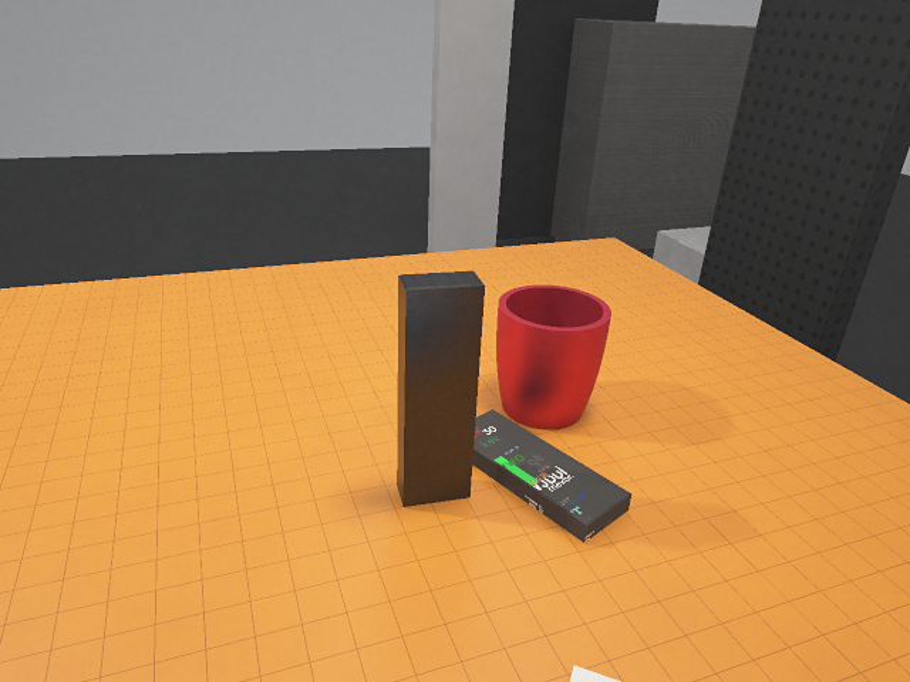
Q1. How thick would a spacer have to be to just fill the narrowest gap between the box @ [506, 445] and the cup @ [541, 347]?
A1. 1cm

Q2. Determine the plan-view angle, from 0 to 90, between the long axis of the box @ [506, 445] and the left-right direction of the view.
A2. 48 deg

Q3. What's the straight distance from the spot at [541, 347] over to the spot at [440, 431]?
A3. 8cm

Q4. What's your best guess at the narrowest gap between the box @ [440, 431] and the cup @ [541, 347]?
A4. 5cm

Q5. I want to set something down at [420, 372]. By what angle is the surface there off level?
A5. 90 deg

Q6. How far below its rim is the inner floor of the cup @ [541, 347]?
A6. 6cm

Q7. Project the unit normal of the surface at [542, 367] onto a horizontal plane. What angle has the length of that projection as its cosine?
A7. 3 deg

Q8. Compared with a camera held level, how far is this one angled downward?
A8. 27 deg

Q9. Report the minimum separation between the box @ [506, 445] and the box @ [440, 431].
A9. 1cm

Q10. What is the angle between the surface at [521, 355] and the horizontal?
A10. 87 deg

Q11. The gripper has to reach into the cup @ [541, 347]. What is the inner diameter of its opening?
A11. 5cm

